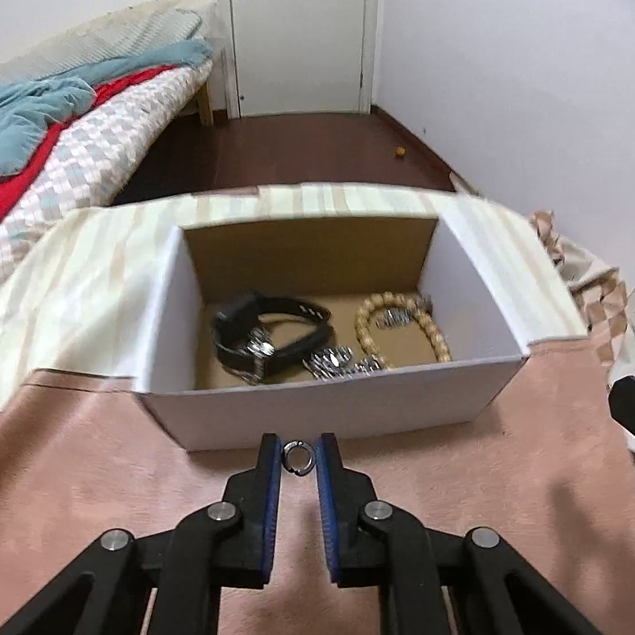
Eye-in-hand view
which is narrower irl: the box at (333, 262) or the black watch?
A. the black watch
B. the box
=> A
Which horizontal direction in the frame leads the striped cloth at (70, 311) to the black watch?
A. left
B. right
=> B
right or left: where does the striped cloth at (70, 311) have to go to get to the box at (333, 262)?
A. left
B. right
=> B
